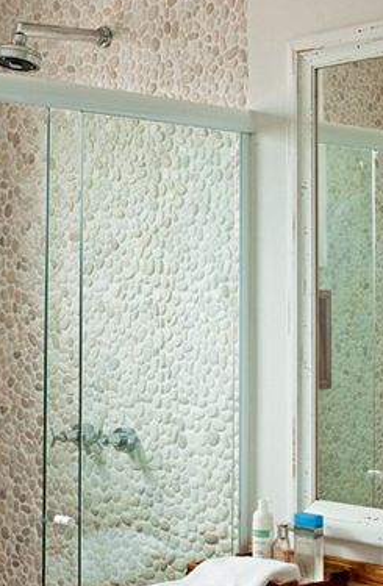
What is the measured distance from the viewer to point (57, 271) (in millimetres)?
2681

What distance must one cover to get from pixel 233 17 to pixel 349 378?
3.19ft

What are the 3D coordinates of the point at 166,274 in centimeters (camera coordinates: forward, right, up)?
(294, -6, 4)

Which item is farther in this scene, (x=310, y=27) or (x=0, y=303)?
(x=0, y=303)

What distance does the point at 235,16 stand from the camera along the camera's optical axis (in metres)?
3.16

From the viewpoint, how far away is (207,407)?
3034 millimetres

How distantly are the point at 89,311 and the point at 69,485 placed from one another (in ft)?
1.26

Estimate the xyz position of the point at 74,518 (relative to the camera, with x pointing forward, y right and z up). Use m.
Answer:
(2.71, -0.26, -0.50)

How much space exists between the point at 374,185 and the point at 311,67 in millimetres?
338

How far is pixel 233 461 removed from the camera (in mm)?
3068

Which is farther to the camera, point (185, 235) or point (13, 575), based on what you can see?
point (13, 575)

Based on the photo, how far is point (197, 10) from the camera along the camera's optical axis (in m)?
3.27

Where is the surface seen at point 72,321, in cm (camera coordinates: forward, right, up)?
(269, -26, -6)

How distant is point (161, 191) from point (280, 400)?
23.4 inches

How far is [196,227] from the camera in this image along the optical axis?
3.03 metres

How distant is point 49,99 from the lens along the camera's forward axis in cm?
263

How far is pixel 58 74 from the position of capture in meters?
3.73

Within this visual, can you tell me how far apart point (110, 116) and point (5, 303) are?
1.23 metres

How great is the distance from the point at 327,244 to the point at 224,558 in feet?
2.55

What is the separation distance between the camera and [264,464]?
305cm
